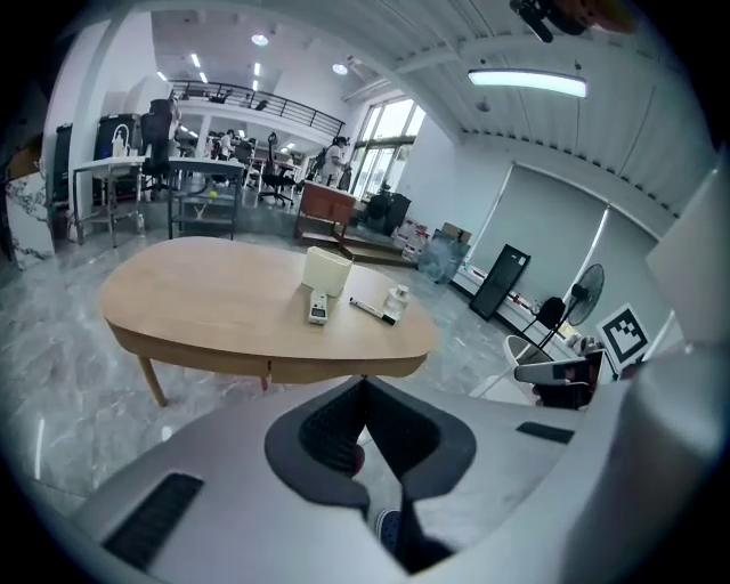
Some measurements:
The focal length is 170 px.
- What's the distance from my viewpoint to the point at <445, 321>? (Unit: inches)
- 66.8 inches
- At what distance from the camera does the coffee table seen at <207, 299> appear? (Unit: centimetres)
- 30.4 centimetres
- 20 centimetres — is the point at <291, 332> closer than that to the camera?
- No
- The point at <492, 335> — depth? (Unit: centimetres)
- 182.6 centimetres
